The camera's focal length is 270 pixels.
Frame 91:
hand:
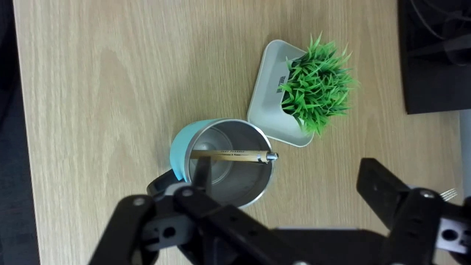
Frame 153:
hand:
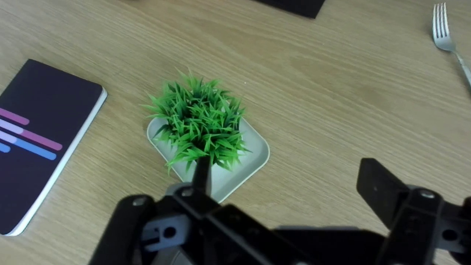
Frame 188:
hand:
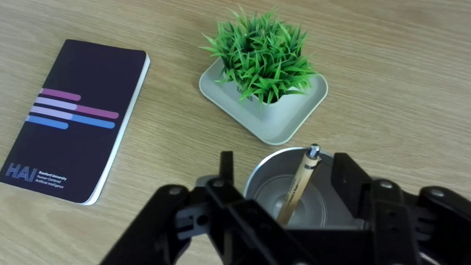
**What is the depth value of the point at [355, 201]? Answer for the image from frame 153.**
323 millimeters

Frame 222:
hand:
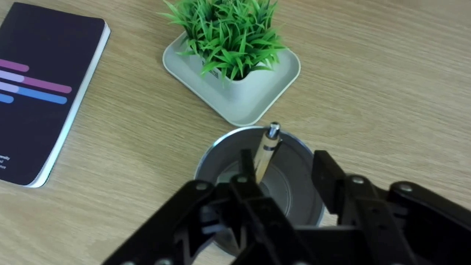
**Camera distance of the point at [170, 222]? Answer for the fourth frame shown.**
95 millimeters

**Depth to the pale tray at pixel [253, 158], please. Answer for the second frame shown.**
336 millimeters

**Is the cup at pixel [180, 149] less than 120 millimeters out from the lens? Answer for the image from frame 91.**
no

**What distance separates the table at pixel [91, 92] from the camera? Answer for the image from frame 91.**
306 millimeters

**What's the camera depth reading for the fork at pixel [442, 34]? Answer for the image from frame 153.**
398 millimeters

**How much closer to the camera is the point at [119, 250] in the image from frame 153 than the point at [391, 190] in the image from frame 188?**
35 millimeters

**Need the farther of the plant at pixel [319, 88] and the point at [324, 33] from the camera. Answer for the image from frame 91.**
the point at [324, 33]

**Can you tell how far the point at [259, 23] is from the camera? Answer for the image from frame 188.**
274 millimeters

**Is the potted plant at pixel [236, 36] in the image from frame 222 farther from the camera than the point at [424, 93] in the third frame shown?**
no

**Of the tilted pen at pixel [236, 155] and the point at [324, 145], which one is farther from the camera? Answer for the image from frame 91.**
the point at [324, 145]

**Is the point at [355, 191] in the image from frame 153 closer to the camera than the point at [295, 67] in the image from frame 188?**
no

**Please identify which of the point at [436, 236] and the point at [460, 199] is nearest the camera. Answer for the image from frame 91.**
the point at [436, 236]

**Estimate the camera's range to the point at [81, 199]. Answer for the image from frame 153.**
322 millimeters

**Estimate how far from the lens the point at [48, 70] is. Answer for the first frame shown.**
291 millimeters

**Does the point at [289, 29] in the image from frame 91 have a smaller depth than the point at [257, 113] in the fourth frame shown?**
no

